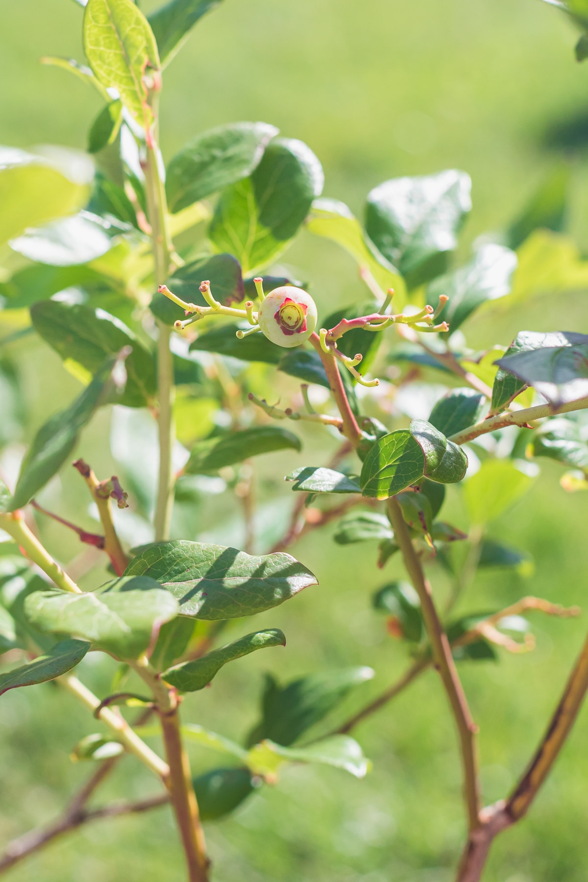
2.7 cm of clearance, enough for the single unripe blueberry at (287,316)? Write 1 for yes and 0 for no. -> 1
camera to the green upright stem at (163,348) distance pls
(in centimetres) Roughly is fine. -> 29
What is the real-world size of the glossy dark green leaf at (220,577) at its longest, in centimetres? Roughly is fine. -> 3
